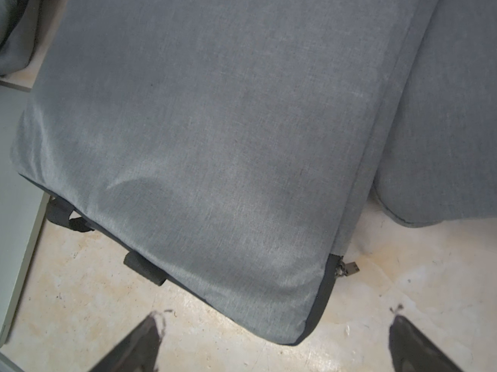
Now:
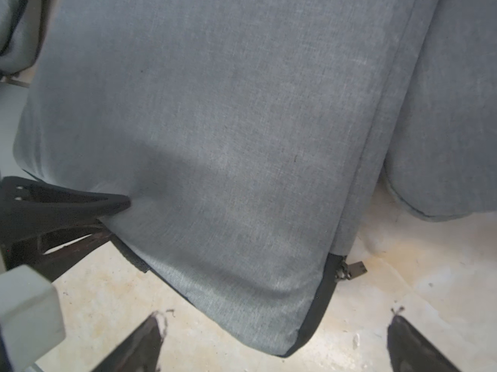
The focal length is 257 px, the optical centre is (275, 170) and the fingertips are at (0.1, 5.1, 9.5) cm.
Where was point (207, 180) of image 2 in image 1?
[215, 189]
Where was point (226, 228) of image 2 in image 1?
[234, 233]
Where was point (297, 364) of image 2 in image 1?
[295, 354]
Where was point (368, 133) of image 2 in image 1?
[363, 153]
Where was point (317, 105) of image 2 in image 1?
[321, 127]
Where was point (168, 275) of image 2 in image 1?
[186, 280]
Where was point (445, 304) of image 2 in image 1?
[420, 296]
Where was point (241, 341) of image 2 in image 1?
[256, 334]
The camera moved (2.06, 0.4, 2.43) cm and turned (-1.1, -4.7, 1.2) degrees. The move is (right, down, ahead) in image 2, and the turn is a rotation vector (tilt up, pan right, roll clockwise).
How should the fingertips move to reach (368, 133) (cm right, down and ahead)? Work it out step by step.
In image 1: (363, 153)
Lens distortion: small
Without the rotation = (363, 153) rotated by (1.1, 4.7, -1.2) degrees = (387, 145)
Disparity in x = 387 - 368 = 19 px
Pixels from centre = 387 - 275 = 112 px
Depth = (focal length * move right - pixels from centre * move ahead) / disparity = (257 * 2.06 - 112 * 2.43) / 19 = (529.42 - 272.16) / 19 = 257.26 / 19 = 13.5 cm
Right of the camera = (x - centre x) * depth / focal length = (368 - 275) * 13.5 / 257 = 4.9 cm
Down from the camera = (y - centre y) * depth / focal length = (133 - 170) * 13.5 / 257 = -1.9 cm
Offset = (right, down, depth) - fingertips = (4.9, -1.9, 13.5) - (0.1, 5.1, 9.5) = (4.8, -7.0, 4.0) cm
If I closed now, would that point be between the fingertips? no
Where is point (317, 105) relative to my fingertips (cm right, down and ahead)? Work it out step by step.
In image 1: (321, 127)
Lens distortion: small
Without the rotation = (321, 127) rotated by (1.1, 4.7, -1.2) degrees = (342, 120)
Disparity in x = 342 - 317 = 25 px
Pixels from centre = 342 - 275 = 67 px
Depth = (focal length * move right - pixels from centre * move ahead) / disparity = (257 * 2.06 - 67 * 2.43) / 25 = (529.42 - 162.81) / 25 = 366.61 / 25 = 14.7 cm
Right of the camera: about 2.4 cm
Down from the camera: about -3.5 cm
Offset = (right, down, depth) - fingertips = (2.4, -3.5, 14.7) - (0.1, 5.1, 9.5) = (2.3, -8.6, 5.2) cm
If I closed now, would that point be between the fingertips? no
